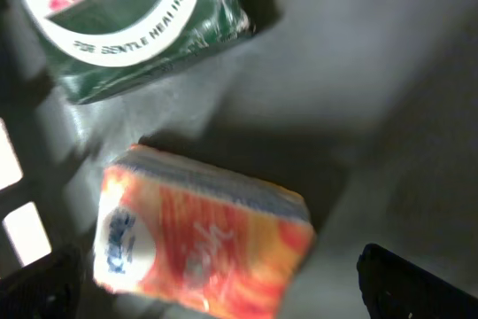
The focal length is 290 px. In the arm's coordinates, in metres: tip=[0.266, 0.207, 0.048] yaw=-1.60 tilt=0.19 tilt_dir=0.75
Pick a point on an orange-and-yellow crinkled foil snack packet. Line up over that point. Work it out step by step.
Orange-and-yellow crinkled foil snack packet: at (204, 239)
Spot straight below the gripper: (216, 256)
Offset right in the picture ≈ -0.004 m
Offset up in the picture ≈ 0.006 m
Picture right, in the arm's axes = (cos(yaw), sin(yaw)) = (cos(-1.60), sin(-1.60)) = (-0.029, -1.000)
Picture up, in the arm's axes = (-sin(yaw), cos(yaw)) = (1.000, -0.029)
Move = offset right × picture right + offset up × picture up = -0.004 × (-0.029, -1.000) + 0.006 × (1.000, -0.029) = (0.006, 0.004) m
New position = tip + move = (0.266, 0.207) + (0.006, 0.004) = (0.272, 0.211) m
Length of the move = √(0.006² + 0.004²) = 0.007 m
Lined up before moving (within 0.02 m)? 0.007 < 0.02, so yes
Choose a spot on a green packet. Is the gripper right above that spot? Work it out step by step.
Green packet: at (116, 41)
Spot straight below the gripper: (216, 256)
Offset right in the picture ≈ -0.032 m
Offset up in the picture ≈ 0.069 m
Picture right, in the arm's axes = (cos(yaw), sin(yaw)) = (cos(-1.60), sin(-1.60)) = (-0.029, -1.000)
Picture up, in the arm's axes = (-sin(yaw), cos(yaw)) = (1.000, -0.029)
Move = offset right × picture right + offset up × picture up = -0.032 × (-0.029, -1.000) + 0.069 × (1.000, -0.029) = (0.070, 0.030) m
New position = tip + move = (0.266, 0.207) + (0.070, 0.030) = (0.336, 0.237) m
Length of the move = √(0.070² + 0.030²) = 0.076 m
Lined up (within 0.02 m)? 0.076 ≥ 0.02, so no
